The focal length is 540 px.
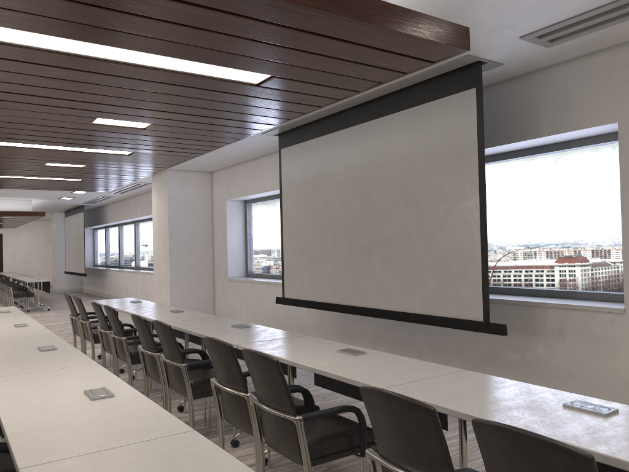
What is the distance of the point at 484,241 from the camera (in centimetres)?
443

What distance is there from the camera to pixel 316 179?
642 centimetres

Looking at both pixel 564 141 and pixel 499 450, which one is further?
pixel 564 141

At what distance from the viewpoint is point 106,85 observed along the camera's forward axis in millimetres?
3341

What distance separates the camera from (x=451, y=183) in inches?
185

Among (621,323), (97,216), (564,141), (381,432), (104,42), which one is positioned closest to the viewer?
(381,432)

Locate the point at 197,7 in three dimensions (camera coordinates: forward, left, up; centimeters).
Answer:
(229, 49, 96)

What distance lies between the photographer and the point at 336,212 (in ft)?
20.0

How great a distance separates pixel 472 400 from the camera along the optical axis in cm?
230

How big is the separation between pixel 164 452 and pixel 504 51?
150 inches

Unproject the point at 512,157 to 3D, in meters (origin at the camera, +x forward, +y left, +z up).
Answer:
(5.37, -1.95, 0.77)

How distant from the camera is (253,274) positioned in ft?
32.4

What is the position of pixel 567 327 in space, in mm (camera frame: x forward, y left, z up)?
(4520, -2103, -760)

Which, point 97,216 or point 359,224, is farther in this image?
point 97,216

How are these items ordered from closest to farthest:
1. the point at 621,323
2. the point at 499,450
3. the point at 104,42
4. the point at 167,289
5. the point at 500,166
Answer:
the point at 499,450 → the point at 104,42 → the point at 621,323 → the point at 500,166 → the point at 167,289

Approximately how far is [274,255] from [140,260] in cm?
770

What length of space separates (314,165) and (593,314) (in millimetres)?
3400

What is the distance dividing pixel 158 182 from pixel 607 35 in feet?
26.8

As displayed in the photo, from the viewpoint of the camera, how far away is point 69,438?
1954 millimetres

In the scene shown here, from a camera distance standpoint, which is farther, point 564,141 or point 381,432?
point 564,141

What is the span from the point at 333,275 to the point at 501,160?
2.16 meters

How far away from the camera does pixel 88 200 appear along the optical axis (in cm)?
1532

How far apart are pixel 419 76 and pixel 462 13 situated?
4.15 ft
